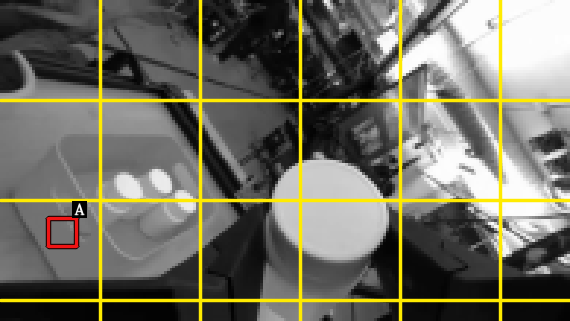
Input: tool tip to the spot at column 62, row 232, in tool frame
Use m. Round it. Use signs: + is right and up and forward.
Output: [-0.21, -0.09, 0.12]
